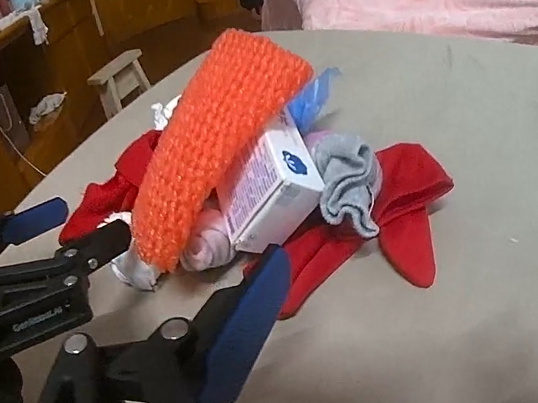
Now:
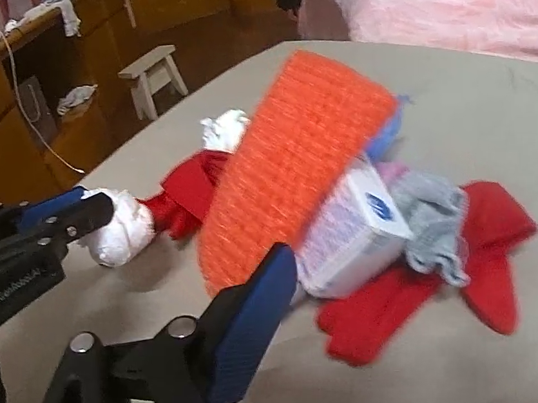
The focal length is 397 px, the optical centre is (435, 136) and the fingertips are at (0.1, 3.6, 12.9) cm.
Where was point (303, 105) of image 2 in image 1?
[228, 74]
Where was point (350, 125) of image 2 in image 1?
[267, 89]
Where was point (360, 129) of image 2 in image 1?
[277, 92]
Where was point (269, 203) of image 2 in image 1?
[191, 157]
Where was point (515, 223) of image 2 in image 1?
[430, 178]
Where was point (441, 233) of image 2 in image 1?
[350, 185]
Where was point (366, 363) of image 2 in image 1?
[288, 315]
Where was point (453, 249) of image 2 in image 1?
[363, 200]
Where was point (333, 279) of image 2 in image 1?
[253, 231]
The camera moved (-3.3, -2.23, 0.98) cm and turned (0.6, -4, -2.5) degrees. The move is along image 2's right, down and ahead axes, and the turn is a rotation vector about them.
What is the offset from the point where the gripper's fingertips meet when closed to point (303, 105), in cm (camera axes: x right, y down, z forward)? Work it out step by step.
Same point in image 1: (228, 74)
Lens distortion: too large to triangulate
Depth by eye ≈ 20.5 cm
Right of the camera ≈ -7.2 cm
Down from the camera ≈ -1.7 cm
Offset = (right, down, depth) - fingertips = (-7.2, -1.7, 20.5) - (0.1, 3.6, 12.9) = (-7.3, -5.3, 7.6) cm
Between the fingers? no
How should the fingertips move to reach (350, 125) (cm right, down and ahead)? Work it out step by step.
Same point in image 1: (267, 89)
Lens distortion: too large to triangulate
Depth by eye ≈ 19.5 cm
Right of the camera = (x - centre x) * depth / focal length = (350 - 435) * 19.5 / 397 = -4.2 cm
Down from the camera = (y - centre y) * depth / focal length = (125 - 136) * 19.5 / 397 = -0.5 cm
Offset = (right, down, depth) - fingertips = (-4.2, -0.5, 19.5) - (0.1, 3.6, 12.9) = (-4.3, -4.1, 6.6) cm
Between the fingers? no
